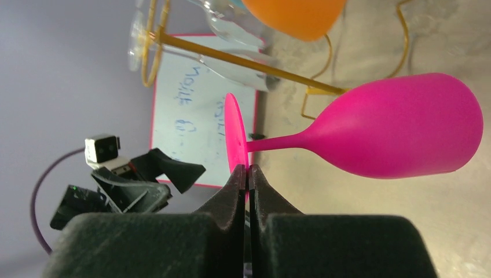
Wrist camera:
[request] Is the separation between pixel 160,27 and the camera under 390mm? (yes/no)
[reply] Yes
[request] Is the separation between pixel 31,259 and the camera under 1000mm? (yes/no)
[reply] Yes
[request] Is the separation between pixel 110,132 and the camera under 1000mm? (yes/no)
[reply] Yes
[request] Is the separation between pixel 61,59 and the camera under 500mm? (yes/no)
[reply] No
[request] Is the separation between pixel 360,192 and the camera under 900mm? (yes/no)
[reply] Yes
